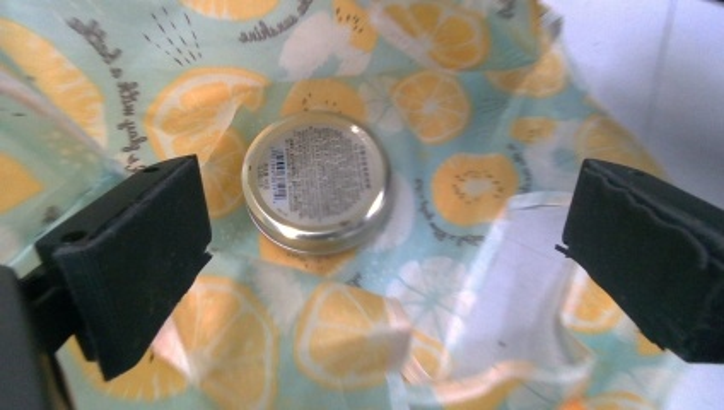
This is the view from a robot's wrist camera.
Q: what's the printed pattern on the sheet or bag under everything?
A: It has yellow-orange citrus slices and cursive lettering on a pale teal background.
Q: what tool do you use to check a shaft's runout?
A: A dial indicator
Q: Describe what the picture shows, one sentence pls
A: Two black gripper jaws are open on either side of a round gold-rimmed tin with a barcode label, which sits on crinkled fruit-print material over a white surface.
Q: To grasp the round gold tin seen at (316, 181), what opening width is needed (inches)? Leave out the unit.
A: 2.7
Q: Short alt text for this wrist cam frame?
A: Round metal tin between gripper jaws
